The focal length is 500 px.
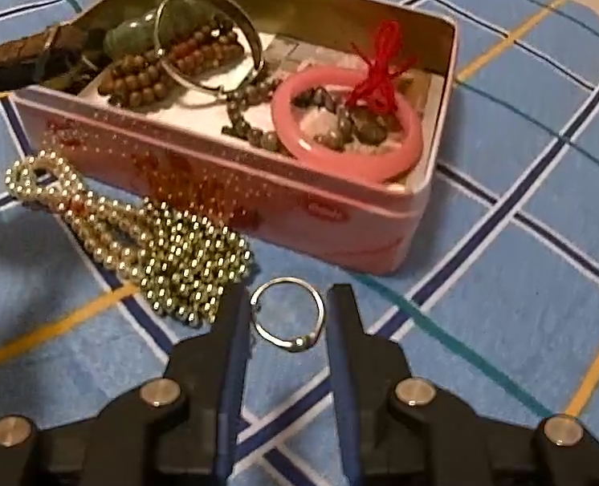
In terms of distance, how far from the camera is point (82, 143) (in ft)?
0.653

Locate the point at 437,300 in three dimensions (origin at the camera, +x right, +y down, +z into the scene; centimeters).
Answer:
(5.5, 2.4, 19.0)

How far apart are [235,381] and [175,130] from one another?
113 millimetres

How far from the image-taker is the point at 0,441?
0.207 feet

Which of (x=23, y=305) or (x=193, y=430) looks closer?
(x=193, y=430)

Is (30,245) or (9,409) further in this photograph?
(30,245)

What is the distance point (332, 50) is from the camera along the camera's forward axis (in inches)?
11.41

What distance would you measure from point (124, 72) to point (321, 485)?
214 mm

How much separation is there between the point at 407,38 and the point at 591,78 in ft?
0.488

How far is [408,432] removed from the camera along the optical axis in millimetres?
77

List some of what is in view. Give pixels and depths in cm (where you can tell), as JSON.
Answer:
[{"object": "small silver ring", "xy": [288, 314]}, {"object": "gold bead necklace", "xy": [168, 238]}, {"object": "pink bangle", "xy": [344, 130]}, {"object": "blue checked tablecloth", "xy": [577, 230], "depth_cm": 21.4}, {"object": "tin", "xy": [296, 190], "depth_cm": 17.4}]

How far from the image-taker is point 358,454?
2.88 inches

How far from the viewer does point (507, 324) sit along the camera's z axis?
0.183m

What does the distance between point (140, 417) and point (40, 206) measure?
0.165m

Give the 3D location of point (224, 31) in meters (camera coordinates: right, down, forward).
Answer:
(-0.044, -0.123, 0.267)

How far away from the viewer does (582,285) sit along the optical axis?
0.195 metres

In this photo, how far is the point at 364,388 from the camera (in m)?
0.086

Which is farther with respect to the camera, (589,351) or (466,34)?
(466,34)
